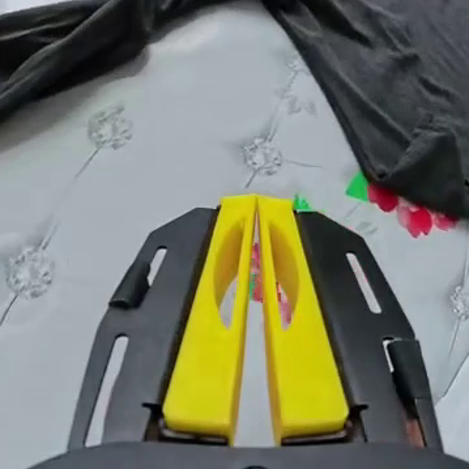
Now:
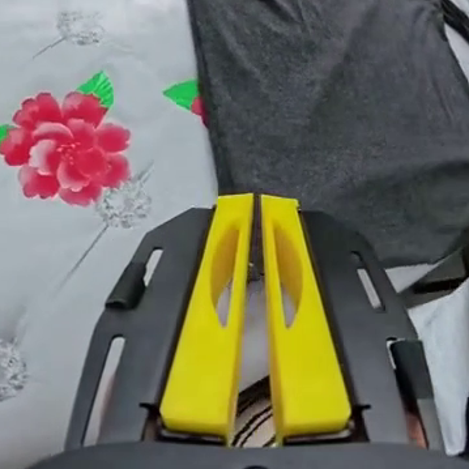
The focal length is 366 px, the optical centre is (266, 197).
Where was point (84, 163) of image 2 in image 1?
hidden
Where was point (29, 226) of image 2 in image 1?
hidden
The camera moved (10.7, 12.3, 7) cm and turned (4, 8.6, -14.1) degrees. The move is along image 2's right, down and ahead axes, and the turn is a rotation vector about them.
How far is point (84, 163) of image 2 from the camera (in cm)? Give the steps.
Same point in image 1: hidden, so can't triangulate
Depth by eye ≈ 23.8 cm
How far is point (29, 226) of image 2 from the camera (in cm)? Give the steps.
Same point in image 1: hidden, so can't triangulate
Depth by eye ≈ 20.4 cm
